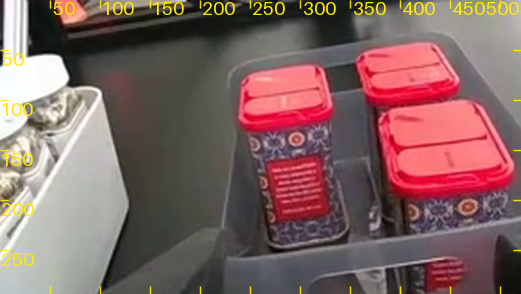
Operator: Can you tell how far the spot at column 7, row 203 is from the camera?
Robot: 27.8 cm
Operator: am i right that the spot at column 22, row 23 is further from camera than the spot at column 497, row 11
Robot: yes
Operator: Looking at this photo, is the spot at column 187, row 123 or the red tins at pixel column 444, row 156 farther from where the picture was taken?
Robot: the spot at column 187, row 123
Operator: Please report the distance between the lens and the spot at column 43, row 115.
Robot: 34.1 cm
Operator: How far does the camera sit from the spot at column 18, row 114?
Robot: 31.7 cm
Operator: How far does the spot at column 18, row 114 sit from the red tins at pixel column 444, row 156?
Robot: 22.0 cm
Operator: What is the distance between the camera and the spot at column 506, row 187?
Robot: 21.8 cm
